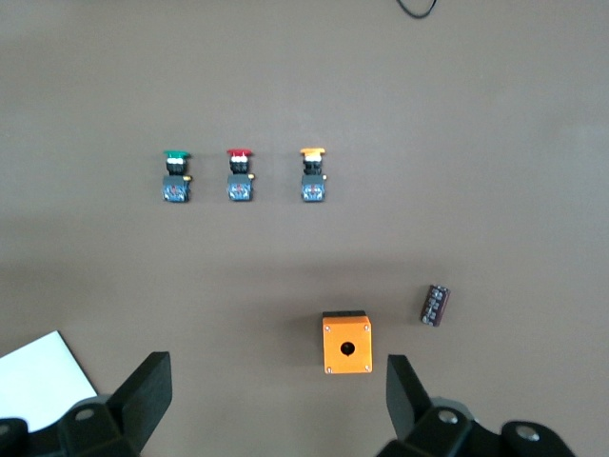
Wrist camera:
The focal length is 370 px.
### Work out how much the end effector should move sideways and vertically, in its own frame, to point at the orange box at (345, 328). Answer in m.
Right by 0.073 m; down by 0.134 m

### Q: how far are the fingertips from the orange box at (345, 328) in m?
Around 0.408 m

